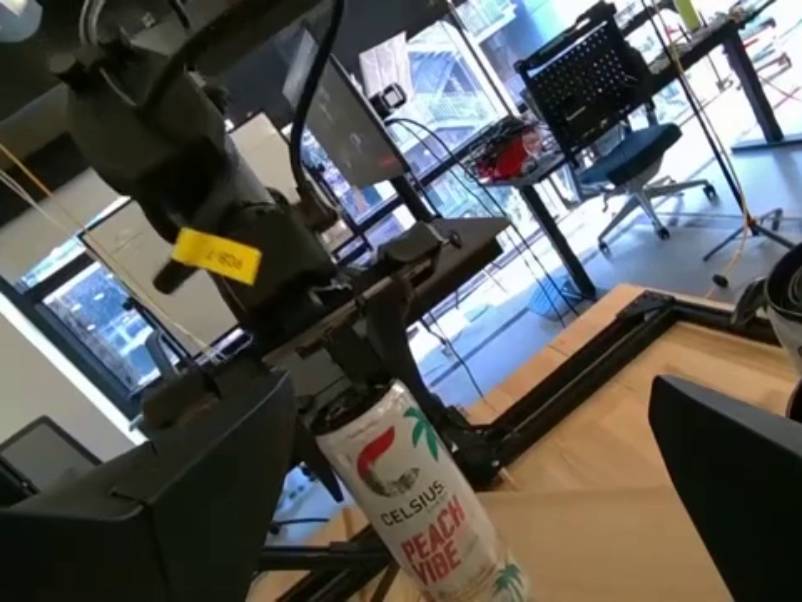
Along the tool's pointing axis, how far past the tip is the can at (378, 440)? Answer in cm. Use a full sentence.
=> Measured along the approach axis, the fingertips are short of the can at (378, 440) by 13.6 centimetres.
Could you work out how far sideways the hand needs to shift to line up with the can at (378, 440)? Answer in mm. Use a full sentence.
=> To line the gripper up with the can at (378, 440), it needs to move 40 millimetres left.
